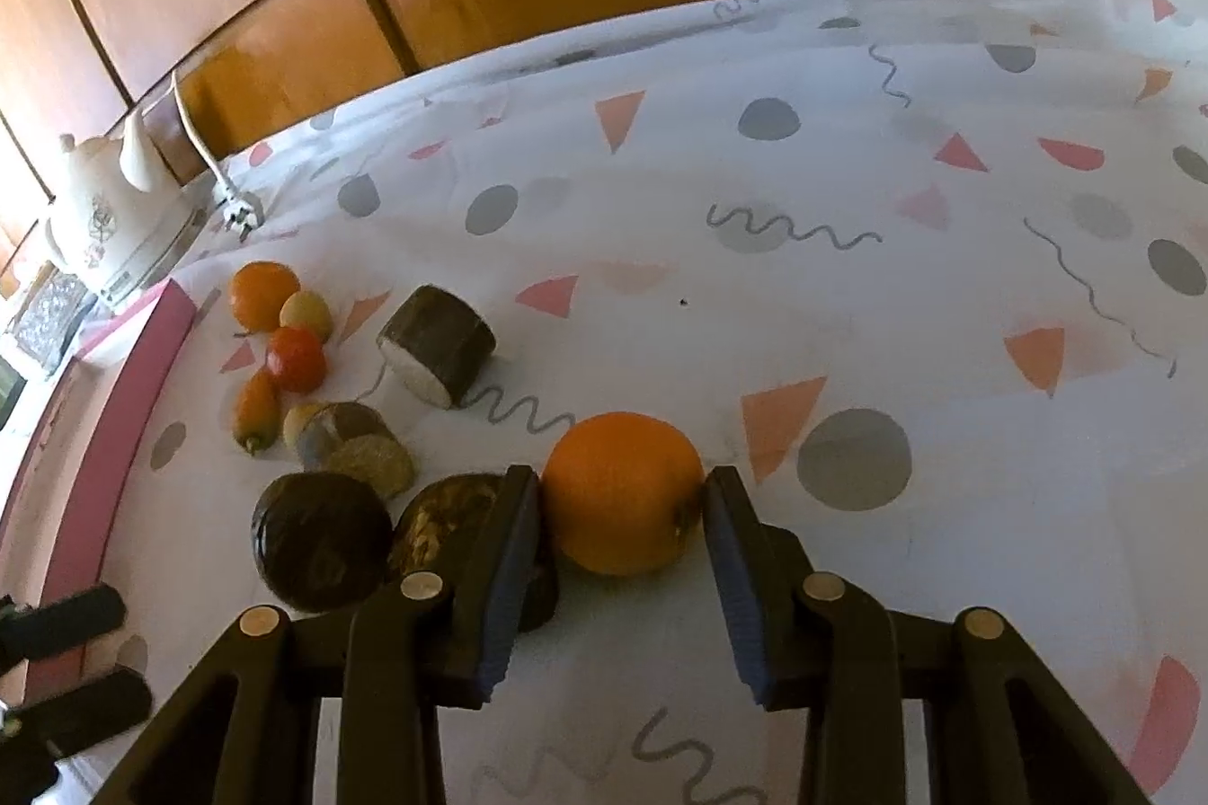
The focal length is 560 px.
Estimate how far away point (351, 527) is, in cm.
12.5
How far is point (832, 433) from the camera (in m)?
0.138
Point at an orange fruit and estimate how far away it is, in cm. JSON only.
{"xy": [620, 478], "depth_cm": 11.1}
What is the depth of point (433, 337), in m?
0.170
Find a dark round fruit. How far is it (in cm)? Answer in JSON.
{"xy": [320, 527], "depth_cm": 12.0}
